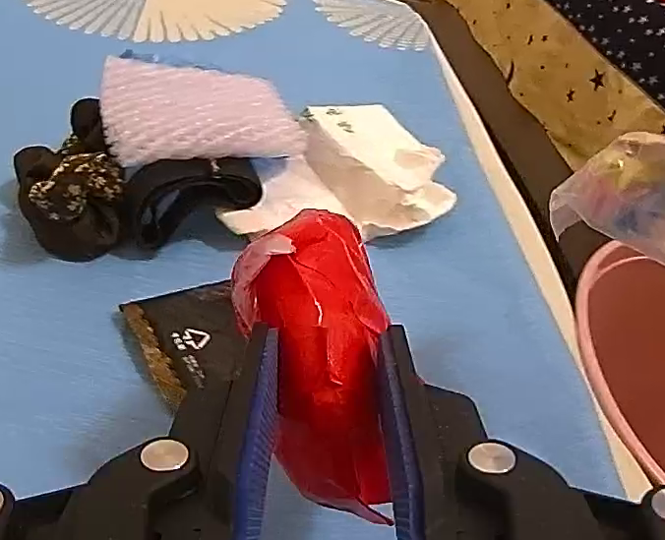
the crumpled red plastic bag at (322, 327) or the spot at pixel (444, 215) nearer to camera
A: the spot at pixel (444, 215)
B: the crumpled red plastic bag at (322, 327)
B
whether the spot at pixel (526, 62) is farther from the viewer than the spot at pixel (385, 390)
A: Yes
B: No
A
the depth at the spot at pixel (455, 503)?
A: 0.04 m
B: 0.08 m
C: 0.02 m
B
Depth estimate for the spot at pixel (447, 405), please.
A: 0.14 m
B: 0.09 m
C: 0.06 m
B
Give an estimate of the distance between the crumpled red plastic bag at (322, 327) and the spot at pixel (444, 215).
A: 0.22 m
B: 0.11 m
A
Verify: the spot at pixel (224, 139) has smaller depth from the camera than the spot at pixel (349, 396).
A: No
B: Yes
A
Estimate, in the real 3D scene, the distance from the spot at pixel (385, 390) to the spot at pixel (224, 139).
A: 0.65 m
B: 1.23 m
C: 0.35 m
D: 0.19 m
D
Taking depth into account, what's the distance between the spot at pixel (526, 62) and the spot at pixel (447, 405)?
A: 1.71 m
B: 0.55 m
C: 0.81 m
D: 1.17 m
C
